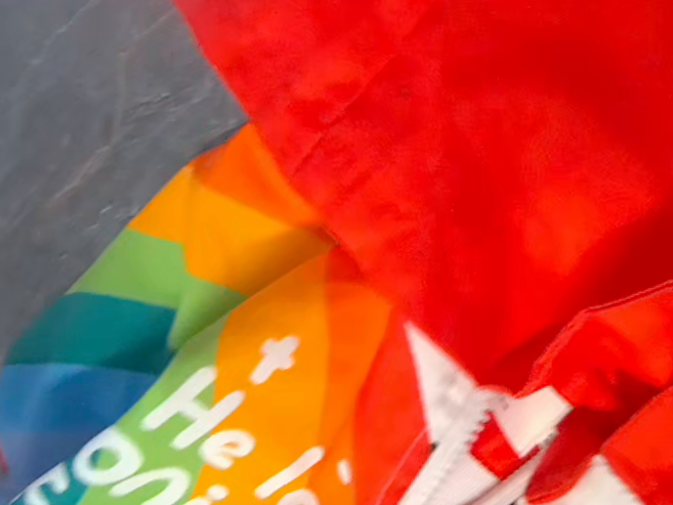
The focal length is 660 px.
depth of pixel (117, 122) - 0.40 metres
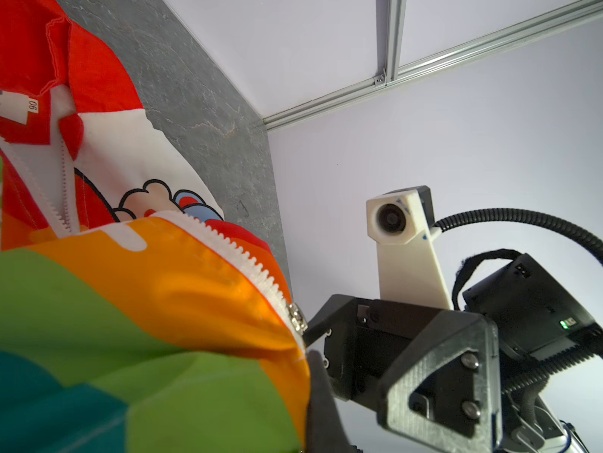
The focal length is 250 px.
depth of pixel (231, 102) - 0.57 metres
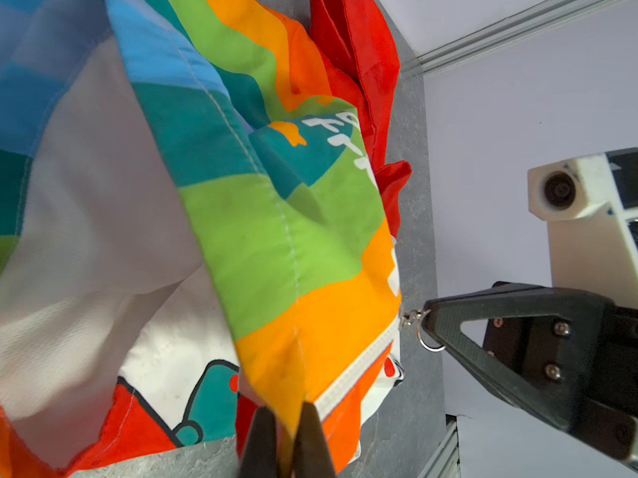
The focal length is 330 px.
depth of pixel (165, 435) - 0.18 metres
